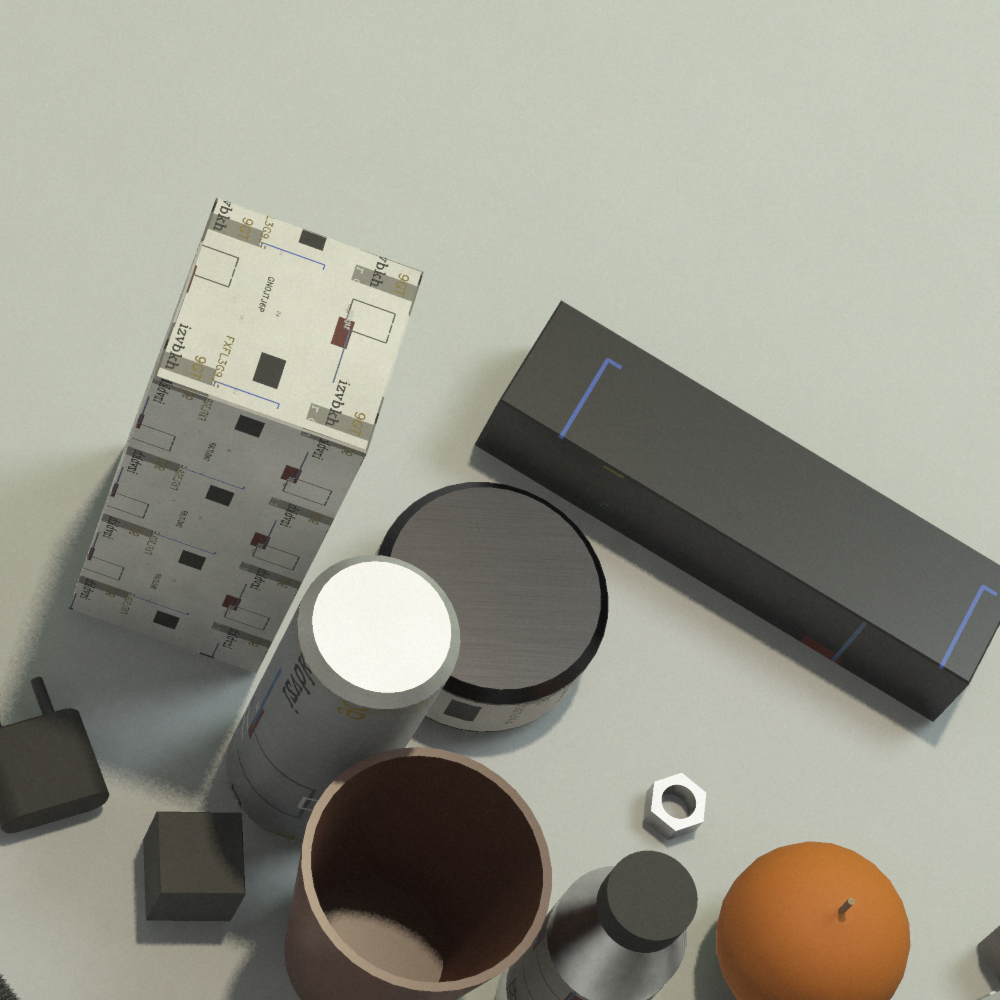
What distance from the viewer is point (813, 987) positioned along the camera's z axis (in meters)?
1.273

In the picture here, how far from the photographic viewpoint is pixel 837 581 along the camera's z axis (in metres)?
1.355

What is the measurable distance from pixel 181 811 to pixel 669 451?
0.220 metres

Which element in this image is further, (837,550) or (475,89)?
(475,89)

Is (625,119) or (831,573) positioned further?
(625,119)

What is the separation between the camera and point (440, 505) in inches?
52.46

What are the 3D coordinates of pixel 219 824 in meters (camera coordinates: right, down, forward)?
(-0.094, 0.109, 1.269)

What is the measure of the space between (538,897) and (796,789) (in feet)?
0.557

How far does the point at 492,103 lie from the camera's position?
4.756ft

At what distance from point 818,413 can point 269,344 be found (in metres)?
0.320

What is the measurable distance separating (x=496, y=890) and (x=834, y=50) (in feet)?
1.360

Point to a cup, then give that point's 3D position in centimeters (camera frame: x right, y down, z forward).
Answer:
(415,881), at (-2.9, 13.1, 129.5)

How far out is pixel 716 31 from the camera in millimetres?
1489

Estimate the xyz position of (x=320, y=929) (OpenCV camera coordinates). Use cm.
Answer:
(-5.7, 13.6, 119.9)

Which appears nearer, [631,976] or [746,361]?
[631,976]

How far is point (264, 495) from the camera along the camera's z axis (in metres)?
1.207

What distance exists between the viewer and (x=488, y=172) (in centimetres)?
143.6

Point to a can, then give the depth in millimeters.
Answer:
(506,599), 1324 millimeters

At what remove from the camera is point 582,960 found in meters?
1.218
